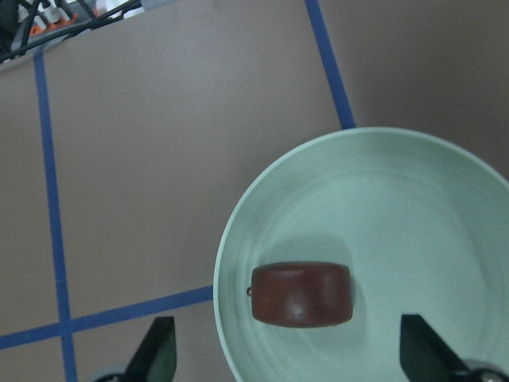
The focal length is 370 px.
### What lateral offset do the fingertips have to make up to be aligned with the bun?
0.014m right

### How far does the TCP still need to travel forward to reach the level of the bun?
around 0.051m

